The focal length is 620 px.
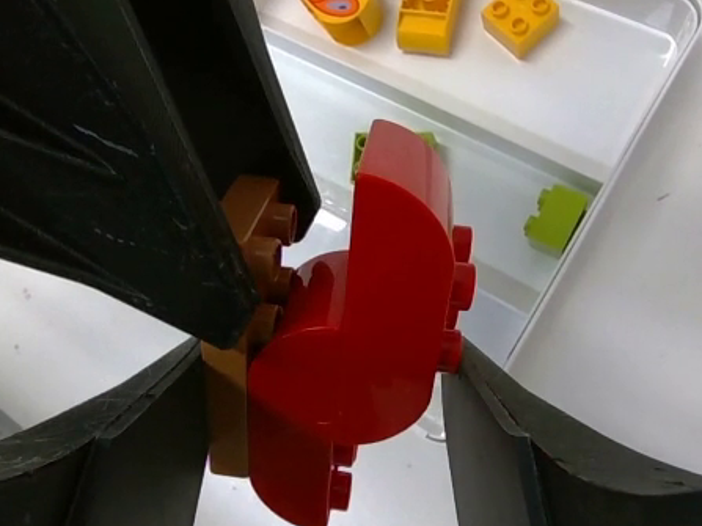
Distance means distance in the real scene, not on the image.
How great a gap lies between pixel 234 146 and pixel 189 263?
0.132 ft

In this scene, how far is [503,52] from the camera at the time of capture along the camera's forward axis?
14.61 inches

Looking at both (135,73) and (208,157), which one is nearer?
(135,73)

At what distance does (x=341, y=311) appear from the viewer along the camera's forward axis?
12.1 centimetres

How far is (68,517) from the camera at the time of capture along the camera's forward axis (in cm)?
7.1

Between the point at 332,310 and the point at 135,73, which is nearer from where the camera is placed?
the point at 135,73

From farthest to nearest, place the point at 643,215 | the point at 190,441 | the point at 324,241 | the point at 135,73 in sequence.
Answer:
1. the point at 324,241
2. the point at 643,215
3. the point at 190,441
4. the point at 135,73

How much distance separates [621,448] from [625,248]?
286mm

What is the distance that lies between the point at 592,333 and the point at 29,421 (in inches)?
15.36

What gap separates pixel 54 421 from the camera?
0.296 ft

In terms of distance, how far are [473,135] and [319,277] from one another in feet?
0.86

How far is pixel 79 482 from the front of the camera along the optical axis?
74 mm

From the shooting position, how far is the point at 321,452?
0.437 ft

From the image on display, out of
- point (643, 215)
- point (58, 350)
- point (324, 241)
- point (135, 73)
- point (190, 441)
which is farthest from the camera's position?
point (58, 350)

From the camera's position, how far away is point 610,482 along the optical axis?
6.2 centimetres

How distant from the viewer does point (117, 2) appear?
0.09 m

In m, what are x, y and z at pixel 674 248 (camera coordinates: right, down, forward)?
(0.176, -0.008, 0.333)

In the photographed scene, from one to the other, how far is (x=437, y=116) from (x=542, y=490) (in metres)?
0.33

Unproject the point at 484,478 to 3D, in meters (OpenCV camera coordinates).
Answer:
(0.021, 0.034, 0.097)

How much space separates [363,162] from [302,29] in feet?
1.11

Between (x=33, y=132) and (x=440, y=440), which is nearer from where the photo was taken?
(x=33, y=132)

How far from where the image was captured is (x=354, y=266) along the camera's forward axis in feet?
0.36

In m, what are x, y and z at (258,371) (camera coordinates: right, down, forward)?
(-0.019, 0.022, 0.124)
